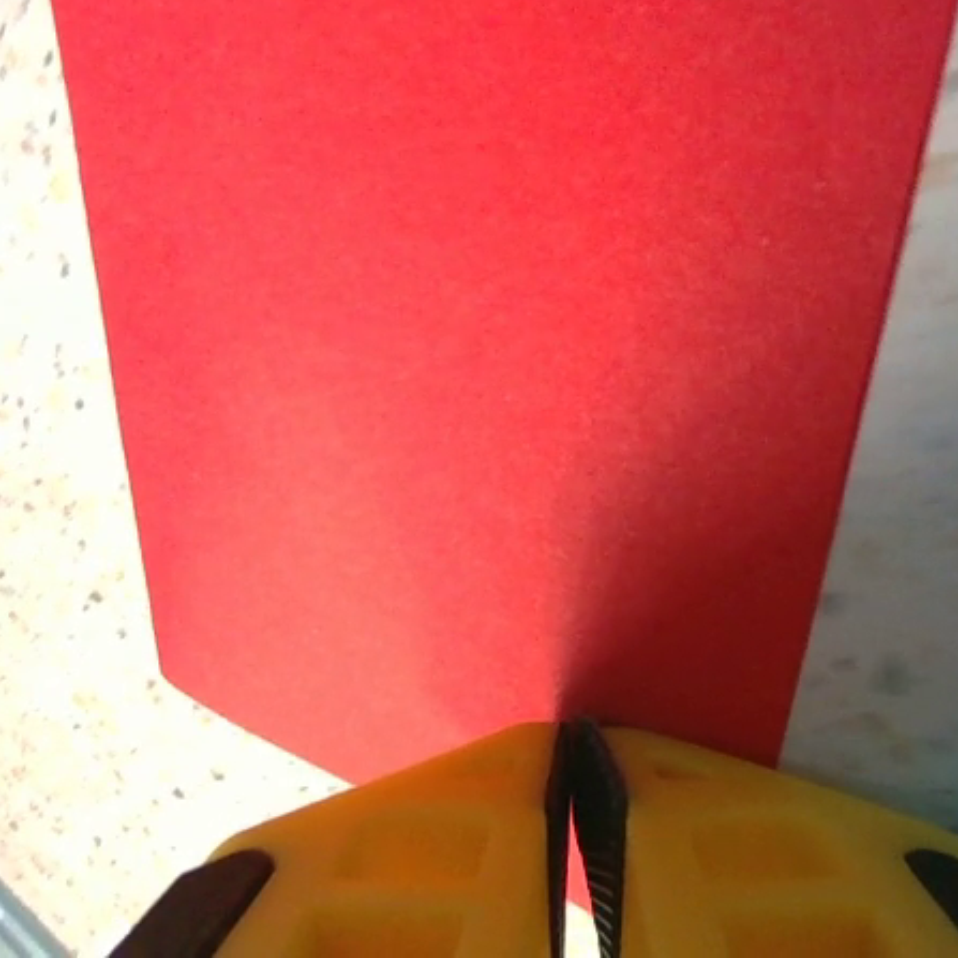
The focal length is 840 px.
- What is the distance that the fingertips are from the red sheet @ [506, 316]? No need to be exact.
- 5 centimeters
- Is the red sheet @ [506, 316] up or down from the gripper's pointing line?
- up
